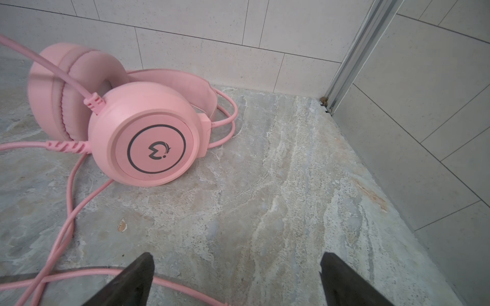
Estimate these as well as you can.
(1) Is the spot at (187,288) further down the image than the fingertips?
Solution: yes
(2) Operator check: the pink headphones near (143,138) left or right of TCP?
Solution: left
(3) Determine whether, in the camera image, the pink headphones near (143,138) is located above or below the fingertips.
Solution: above
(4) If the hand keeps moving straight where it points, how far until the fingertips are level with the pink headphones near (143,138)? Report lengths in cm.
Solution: 8.3
